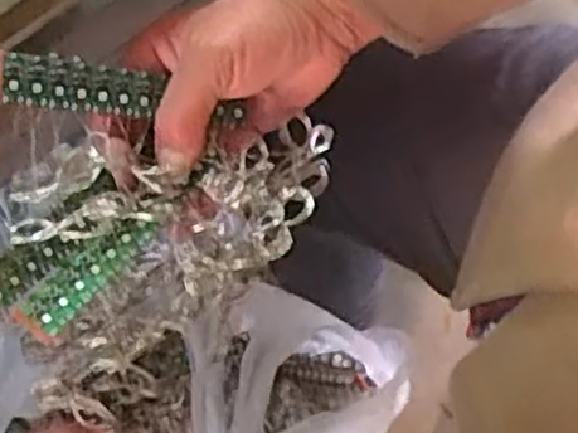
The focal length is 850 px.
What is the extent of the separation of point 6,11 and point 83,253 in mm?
106

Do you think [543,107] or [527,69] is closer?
[543,107]

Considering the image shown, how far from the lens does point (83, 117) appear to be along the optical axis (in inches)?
14.47

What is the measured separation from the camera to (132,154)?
0.38 m

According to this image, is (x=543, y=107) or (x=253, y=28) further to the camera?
(x=543, y=107)

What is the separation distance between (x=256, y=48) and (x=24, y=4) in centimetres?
9.8

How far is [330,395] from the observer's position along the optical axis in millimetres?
715

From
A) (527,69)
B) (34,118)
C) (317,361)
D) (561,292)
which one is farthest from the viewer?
(317,361)

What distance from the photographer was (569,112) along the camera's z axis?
1.311 feet

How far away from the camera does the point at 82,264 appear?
36.8cm

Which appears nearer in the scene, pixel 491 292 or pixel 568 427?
pixel 568 427

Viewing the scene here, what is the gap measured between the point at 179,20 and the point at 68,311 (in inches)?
5.50

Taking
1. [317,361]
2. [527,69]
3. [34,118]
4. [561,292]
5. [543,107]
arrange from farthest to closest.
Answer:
[317,361] > [527,69] > [543,107] > [34,118] > [561,292]

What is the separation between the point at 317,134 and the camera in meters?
0.42

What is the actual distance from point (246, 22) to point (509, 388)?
0.19m

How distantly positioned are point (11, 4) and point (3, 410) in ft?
1.02

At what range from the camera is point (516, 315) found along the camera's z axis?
35.6 centimetres

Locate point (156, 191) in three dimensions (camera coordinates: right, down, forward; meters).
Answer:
(-0.059, -0.011, 0.377)

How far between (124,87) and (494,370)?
0.664 ft

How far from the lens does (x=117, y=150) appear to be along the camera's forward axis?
1.249 feet

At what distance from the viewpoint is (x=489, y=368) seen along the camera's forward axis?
37.2 centimetres

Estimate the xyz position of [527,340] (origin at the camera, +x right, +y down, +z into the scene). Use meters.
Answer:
(0.095, 0.050, 0.348)

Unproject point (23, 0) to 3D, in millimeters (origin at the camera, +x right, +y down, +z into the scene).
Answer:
(-109, -89, 346)
